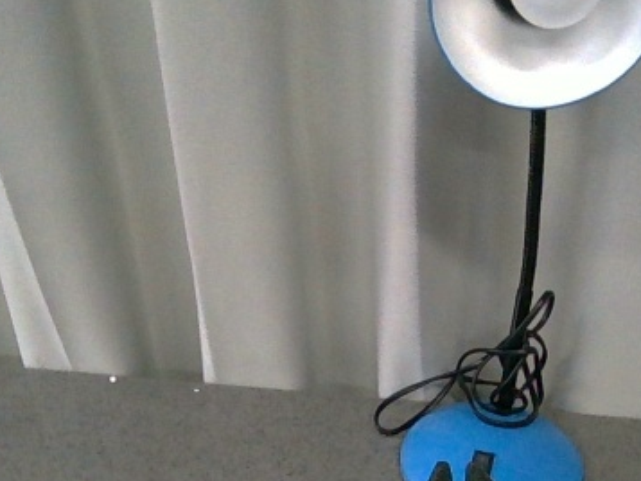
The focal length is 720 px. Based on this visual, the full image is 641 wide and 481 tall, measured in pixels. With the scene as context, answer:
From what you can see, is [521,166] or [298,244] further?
[298,244]

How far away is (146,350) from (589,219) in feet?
1.394

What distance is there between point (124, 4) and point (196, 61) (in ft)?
0.289

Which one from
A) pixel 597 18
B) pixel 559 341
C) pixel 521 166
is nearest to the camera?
pixel 597 18

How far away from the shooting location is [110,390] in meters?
0.652

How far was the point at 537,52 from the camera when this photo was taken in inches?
15.16

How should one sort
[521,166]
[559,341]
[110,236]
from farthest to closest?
[110,236], [559,341], [521,166]

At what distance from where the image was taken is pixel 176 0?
50.5 cm

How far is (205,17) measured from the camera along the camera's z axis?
510 mm

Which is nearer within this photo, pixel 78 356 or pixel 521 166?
pixel 521 166

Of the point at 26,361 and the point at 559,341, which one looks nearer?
the point at 559,341

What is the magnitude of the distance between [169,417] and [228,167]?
0.221 metres

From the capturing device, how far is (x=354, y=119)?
565mm

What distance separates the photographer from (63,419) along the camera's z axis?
0.615 meters

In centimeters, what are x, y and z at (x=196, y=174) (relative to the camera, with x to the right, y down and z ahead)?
(-9.3, -4.9, 56.2)

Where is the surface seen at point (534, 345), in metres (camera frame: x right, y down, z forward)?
(0.176, 0.086, 0.571)

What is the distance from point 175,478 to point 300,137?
0.920 feet

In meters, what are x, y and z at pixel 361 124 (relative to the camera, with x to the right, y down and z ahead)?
(0.032, -0.088, 0.561)

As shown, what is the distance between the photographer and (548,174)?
1.706 feet

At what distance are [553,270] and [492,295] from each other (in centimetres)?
6.1

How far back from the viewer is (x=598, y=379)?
58.2cm

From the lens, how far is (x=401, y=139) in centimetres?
52.0

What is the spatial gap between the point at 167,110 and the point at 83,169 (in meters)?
0.111
